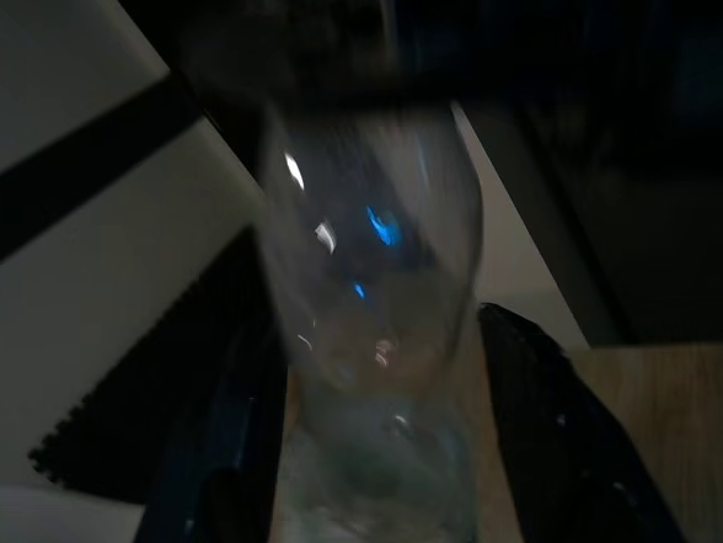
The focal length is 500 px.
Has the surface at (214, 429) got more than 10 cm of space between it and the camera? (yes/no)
No.
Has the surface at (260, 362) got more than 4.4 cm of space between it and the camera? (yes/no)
Yes.
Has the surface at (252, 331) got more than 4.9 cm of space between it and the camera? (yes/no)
Yes.
